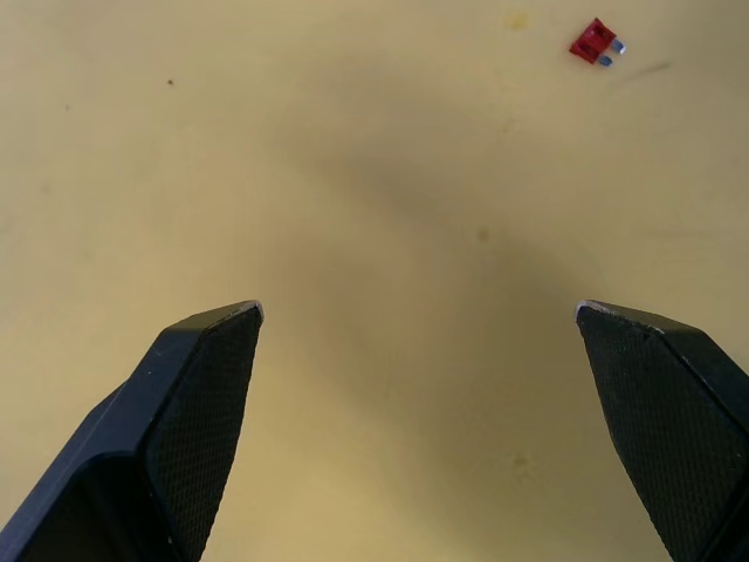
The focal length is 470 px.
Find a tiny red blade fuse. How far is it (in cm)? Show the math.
Pixel: (597, 40)
Edge pixels: (587, 60), (612, 32)
Size in the image = sqrt((612 - 587)^2 + (60 - 32)^2) = 38 px
True size: about 1.6 cm
Distance = focal length * true size / size in the image = 470 * 1.6 / 38 = 19.8 cm
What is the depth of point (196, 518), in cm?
6.8
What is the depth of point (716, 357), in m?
0.069
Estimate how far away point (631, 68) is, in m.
0.194
